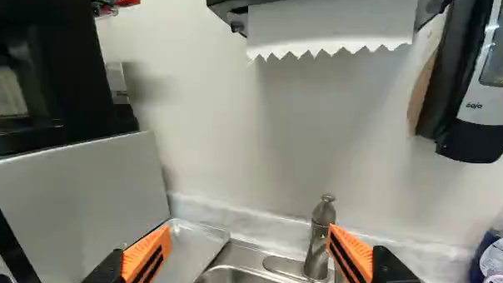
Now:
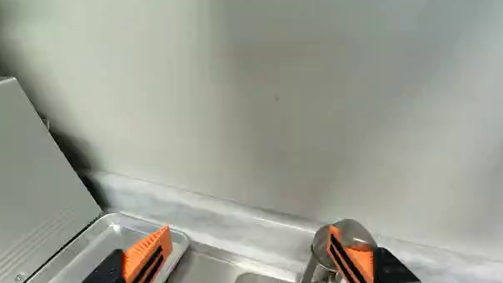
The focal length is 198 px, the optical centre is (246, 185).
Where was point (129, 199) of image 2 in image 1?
[189, 208]
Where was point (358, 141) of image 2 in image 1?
[335, 164]
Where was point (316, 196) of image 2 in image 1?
[316, 200]
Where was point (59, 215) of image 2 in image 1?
[150, 211]
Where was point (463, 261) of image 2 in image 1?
[416, 242]
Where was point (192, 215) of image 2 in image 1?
[234, 218]
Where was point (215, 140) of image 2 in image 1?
[256, 166]
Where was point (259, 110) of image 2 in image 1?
[282, 149]
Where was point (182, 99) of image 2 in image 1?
[241, 143]
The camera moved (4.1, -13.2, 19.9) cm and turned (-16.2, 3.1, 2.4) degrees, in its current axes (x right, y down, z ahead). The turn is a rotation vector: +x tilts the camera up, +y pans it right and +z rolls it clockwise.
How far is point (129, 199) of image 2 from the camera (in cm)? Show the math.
Match in image 1: (189, 208)
Lens distortion: small
Corrected for the turn = (189, 208) rotated by (16.2, -3.1, -2.4) degrees = (177, 154)
Parallax in x = 177 - 129 = 48 px
Pixels from centre = 177 - 246 = -69 px
Depth = (focal length · move right - pixels from centre · move ahead) / parallax = (198 · 4.1 - (-69) · 19.9) / 48 = (811.8 - (-1373.1)) / 48 = 2184.9 / 48 = 45.5 cm
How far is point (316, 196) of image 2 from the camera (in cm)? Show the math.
Match in image 1: (316, 200)
Lens distortion: small
Corrected for the turn = (316, 200) rotated by (16.2, -3.1, -2.4) degrees = (305, 141)
Parallax in y = 141 - 196 = -55 px
Pixels from centre = 141 - 185 = -44 px
Depth = (focal length · move down - pixels from centre · move ahead) / parallax = (198 · (-13.2) - (-44) · 19.9) / (-55) = (-2613.6 - (-875.6)) / (-55) = -1738 / (-55) = 31.6 cm
